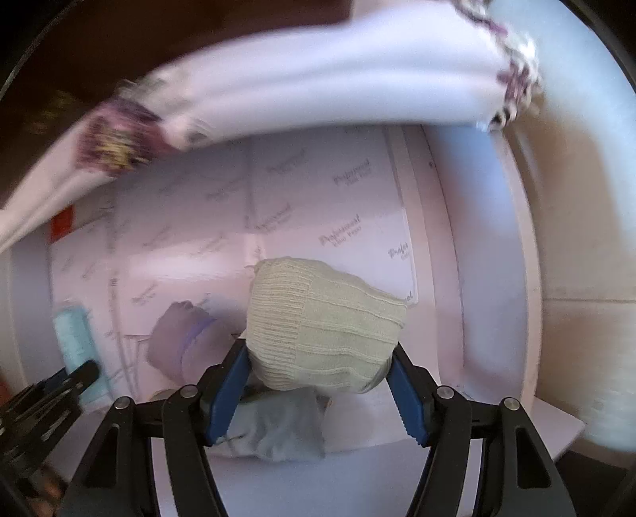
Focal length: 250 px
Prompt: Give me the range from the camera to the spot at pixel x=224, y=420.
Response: 0.072 m

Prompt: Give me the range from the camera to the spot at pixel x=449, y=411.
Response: 0.061 m

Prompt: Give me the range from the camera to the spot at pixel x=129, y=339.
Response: 0.197 m

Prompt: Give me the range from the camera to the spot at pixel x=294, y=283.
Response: 0.110 m

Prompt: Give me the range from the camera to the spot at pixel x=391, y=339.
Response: 0.103 m

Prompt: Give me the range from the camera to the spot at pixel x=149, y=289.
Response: 0.197 m

